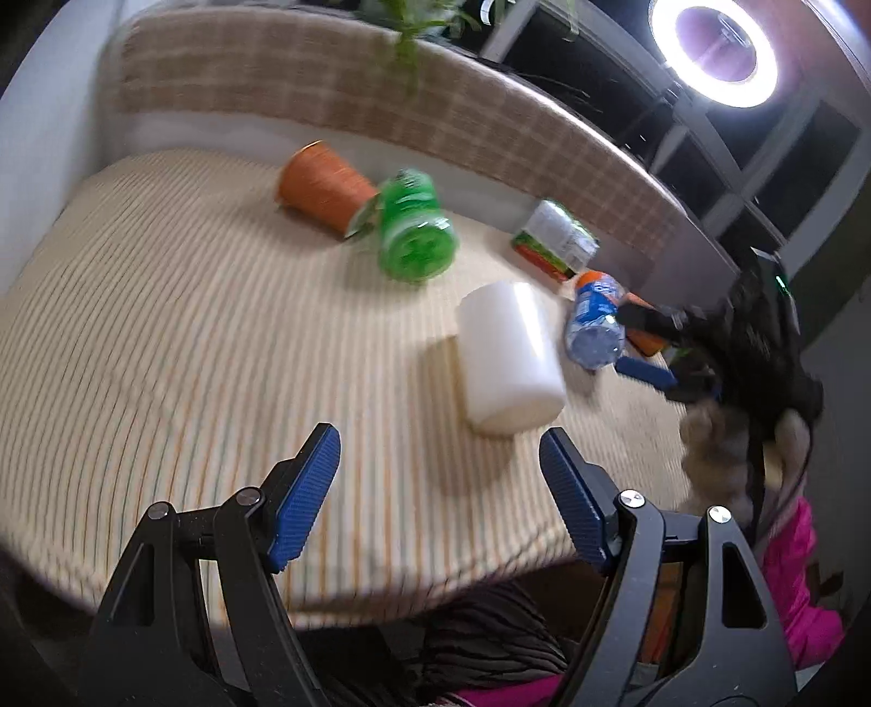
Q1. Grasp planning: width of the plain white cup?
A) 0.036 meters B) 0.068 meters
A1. B) 0.068 meters

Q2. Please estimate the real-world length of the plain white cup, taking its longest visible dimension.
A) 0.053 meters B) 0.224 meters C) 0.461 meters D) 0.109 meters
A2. D) 0.109 meters

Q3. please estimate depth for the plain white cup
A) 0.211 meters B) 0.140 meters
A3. A) 0.211 meters

